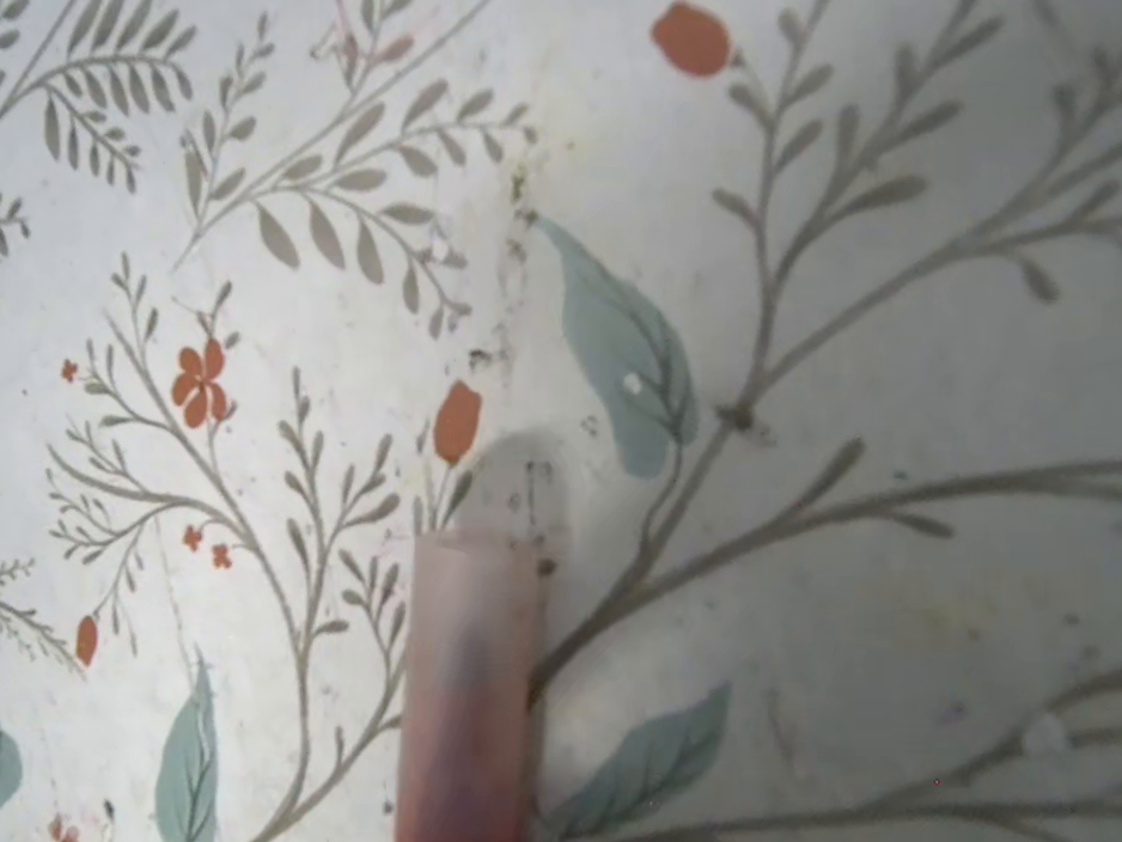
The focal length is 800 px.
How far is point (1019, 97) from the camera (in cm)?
7.5
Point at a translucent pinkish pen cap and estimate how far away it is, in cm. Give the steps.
Position in the image: (465, 650)
Endpoints: (407, 702), (526, 710)
Size in pixels = √((526 − 407)² + (710 − 702)²) = 119 px
Real size ≈ 1.5 cm
Depth = focal length × real size / size in pixels = 800 × 1.5 / 119 = 10.1 cm
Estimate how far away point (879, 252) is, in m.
0.081
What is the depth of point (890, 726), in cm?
8.2
